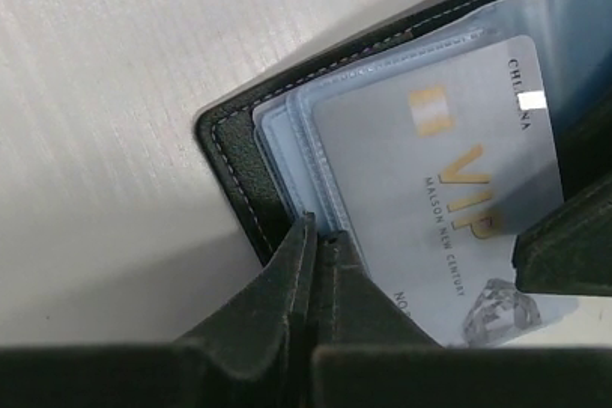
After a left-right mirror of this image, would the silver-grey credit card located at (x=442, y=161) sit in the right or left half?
Left.
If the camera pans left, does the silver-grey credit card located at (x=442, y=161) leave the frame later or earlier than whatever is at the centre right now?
Earlier.
